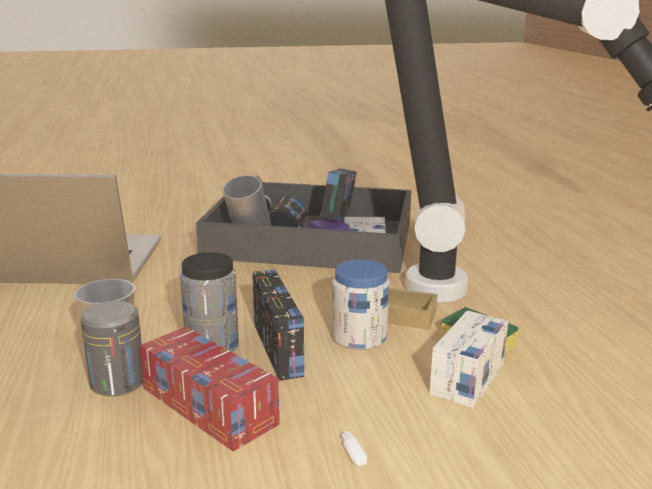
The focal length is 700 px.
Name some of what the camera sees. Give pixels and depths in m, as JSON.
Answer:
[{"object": "mug", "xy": [248, 205], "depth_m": 1.331}, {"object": "plug", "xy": [354, 449], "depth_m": 0.811}, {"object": "box", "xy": [338, 194], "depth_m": 1.373}]

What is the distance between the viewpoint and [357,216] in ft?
5.245

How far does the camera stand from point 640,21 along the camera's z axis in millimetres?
1076

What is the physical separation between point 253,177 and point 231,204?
7.5 centimetres

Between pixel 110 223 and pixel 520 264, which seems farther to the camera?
pixel 520 264

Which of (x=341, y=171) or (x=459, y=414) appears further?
(x=341, y=171)

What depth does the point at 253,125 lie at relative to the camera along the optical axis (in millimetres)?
2583

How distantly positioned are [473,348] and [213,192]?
104.0 cm

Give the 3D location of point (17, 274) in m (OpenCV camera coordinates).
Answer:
(-0.557, 0.054, 1.257)

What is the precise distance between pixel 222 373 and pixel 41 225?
53.9 cm

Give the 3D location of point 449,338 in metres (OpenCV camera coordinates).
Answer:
(0.166, 0.126, 0.934)

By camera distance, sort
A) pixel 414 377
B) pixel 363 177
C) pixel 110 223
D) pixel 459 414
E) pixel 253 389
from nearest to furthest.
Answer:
pixel 253 389
pixel 459 414
pixel 414 377
pixel 110 223
pixel 363 177

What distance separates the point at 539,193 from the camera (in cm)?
179.7

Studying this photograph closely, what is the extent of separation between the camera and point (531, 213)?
165.0 centimetres

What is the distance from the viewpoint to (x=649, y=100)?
1073 millimetres

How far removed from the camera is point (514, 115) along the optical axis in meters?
2.783

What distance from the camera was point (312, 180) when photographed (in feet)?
6.235

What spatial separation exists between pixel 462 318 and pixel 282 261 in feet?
1.515
